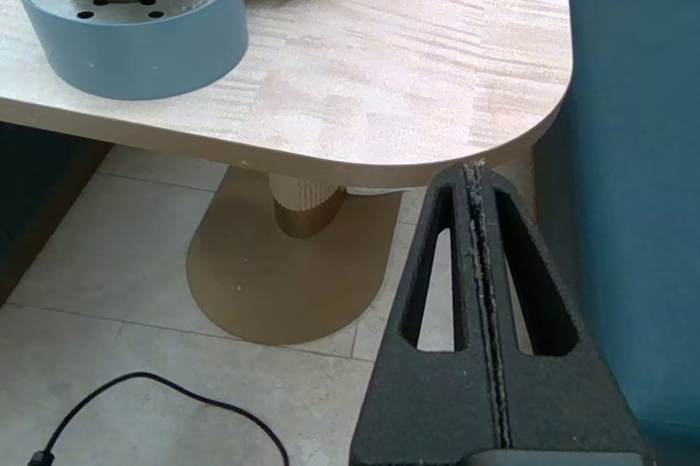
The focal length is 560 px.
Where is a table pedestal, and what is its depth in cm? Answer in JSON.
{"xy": [281, 286], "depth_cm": 100.0}
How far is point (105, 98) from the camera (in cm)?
31.4
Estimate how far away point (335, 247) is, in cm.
106.0
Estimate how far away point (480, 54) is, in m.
0.37
